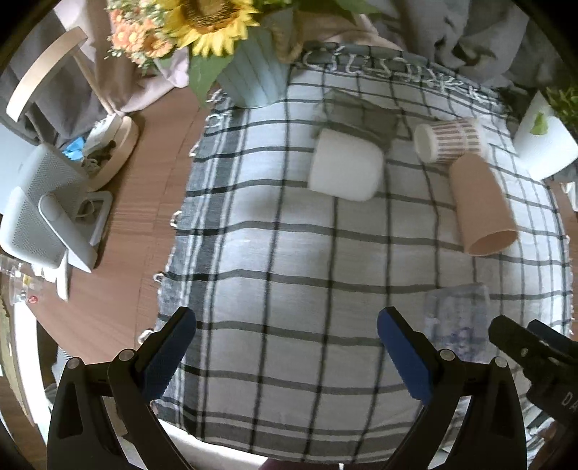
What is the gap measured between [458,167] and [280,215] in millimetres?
218

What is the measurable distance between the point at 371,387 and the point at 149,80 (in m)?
0.691

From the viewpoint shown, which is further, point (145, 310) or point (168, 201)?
point (168, 201)

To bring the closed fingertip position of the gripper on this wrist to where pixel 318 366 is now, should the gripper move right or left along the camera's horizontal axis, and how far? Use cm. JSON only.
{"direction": "right", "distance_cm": 3.1}

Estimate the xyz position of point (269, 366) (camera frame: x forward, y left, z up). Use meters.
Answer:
(0.195, 0.017, -0.118)

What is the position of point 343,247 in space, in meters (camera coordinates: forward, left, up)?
(0.219, -0.058, -0.001)

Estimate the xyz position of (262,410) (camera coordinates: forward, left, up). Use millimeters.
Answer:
(182, 24, -168)

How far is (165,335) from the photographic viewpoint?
0.256 ft

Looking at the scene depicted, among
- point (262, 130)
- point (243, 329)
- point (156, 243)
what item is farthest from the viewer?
point (262, 130)

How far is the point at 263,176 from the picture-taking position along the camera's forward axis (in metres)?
0.252

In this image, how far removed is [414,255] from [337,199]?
0.103 m

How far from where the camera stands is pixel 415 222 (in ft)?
0.711

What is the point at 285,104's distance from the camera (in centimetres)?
28.8

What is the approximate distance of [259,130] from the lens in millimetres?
277

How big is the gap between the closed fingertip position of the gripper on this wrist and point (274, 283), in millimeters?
88

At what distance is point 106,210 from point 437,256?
479 millimetres

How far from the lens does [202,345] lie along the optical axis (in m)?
0.207

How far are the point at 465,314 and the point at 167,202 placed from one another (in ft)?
1.305

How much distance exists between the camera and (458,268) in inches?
7.71

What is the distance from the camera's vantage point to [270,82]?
251mm

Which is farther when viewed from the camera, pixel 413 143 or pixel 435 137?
pixel 413 143

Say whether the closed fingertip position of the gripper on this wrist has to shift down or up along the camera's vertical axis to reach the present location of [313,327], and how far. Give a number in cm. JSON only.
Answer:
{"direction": "down", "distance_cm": 4.3}

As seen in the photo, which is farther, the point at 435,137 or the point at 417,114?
the point at 417,114

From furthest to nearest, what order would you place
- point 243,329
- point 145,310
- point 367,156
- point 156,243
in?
point 156,243 → point 145,310 → point 243,329 → point 367,156

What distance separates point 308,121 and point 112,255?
0.347 meters

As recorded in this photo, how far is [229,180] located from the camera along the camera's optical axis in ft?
0.845

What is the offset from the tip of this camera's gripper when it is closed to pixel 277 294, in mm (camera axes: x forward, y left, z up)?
(84, 9, -13)
